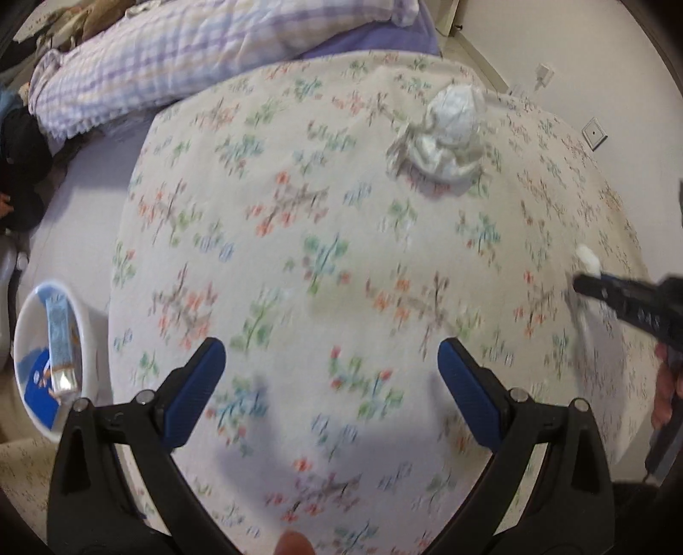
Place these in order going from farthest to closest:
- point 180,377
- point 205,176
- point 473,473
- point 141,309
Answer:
point 205,176
point 141,309
point 473,473
point 180,377

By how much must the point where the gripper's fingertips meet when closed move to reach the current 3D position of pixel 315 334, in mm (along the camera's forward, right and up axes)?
(26, -9, -5)

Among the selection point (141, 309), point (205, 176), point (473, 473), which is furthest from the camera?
point (205, 176)

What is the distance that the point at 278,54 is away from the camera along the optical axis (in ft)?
0.96

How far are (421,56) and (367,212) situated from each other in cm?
26.3

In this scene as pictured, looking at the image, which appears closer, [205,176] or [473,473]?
[473,473]

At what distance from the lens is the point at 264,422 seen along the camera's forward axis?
13.5 cm

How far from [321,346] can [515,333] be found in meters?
0.15

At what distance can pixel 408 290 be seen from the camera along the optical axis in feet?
0.56

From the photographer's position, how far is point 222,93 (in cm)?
23.5

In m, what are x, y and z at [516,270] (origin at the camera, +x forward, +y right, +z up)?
(0.178, 0.153, -0.001)

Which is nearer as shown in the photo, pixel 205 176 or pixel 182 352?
pixel 182 352

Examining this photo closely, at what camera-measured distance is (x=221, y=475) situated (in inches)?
4.66

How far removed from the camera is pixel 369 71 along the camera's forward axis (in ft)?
0.80

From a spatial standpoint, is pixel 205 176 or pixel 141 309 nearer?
pixel 141 309

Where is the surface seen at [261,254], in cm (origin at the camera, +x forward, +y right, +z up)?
(17.3, -4.7, 1.0)

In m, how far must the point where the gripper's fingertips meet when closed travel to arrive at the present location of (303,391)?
0.04

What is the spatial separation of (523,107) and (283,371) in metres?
0.47

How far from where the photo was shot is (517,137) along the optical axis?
25.0cm

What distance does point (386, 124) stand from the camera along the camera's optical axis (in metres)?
0.22

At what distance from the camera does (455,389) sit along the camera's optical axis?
9.4 cm

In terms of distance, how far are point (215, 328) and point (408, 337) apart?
12.3 cm

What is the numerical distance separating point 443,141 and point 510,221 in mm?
96

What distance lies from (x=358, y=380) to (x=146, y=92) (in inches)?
23.33

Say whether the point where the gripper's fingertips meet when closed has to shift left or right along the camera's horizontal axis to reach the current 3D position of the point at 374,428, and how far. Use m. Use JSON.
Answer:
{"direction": "right", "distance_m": 0.026}

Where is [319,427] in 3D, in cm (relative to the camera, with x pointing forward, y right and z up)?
(13.6, -0.7, -9.3)

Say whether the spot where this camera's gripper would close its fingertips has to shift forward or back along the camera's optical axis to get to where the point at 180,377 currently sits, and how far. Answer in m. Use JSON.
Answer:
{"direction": "back", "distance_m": 0.053}
